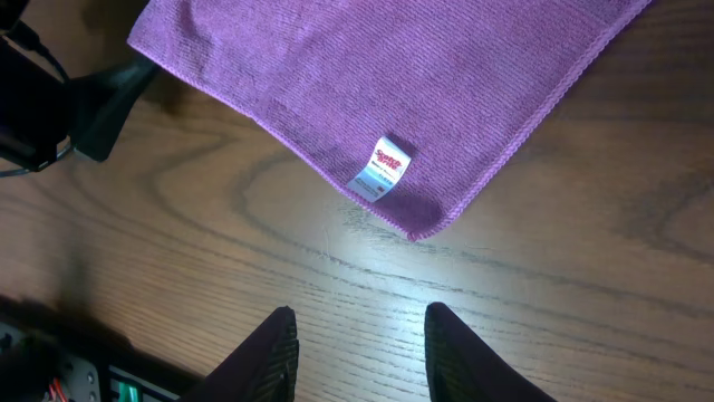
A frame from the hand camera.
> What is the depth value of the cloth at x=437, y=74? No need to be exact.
It's roughly 19 cm from the lens.
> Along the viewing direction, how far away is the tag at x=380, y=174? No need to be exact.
I'd estimate 21 cm.
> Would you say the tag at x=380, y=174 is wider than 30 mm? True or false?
False
